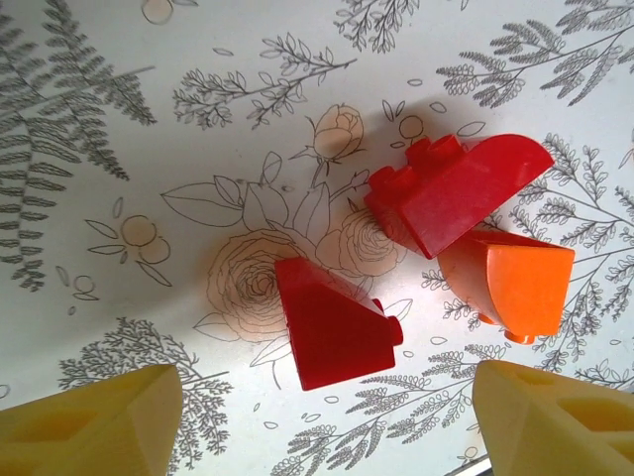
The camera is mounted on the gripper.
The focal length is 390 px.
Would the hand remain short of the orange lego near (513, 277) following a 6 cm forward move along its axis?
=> Nope.
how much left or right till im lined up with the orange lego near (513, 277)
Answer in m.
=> Should be 0.057 m to the right.
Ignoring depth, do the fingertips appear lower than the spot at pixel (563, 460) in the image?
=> Nope.
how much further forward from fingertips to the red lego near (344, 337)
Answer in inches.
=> 0.6 in more.
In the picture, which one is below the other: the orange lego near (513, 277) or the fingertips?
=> The fingertips appear below the orange lego near (513, 277) in the picture.
